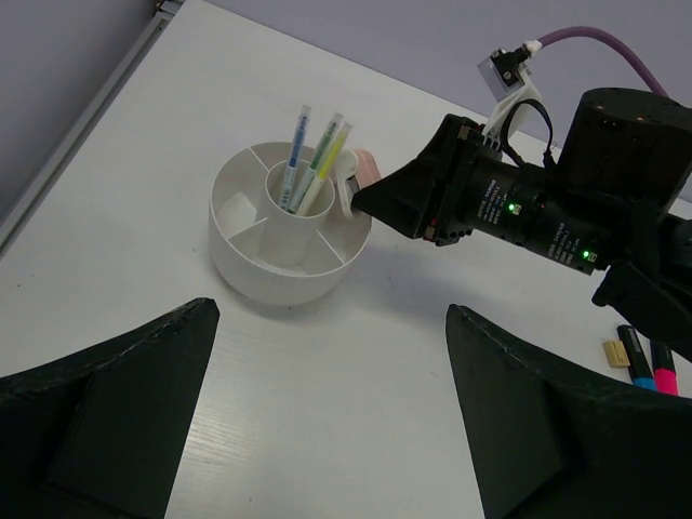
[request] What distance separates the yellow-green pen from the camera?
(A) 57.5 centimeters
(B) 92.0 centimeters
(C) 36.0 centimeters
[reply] (C)
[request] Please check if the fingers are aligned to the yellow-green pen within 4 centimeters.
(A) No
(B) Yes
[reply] (A)
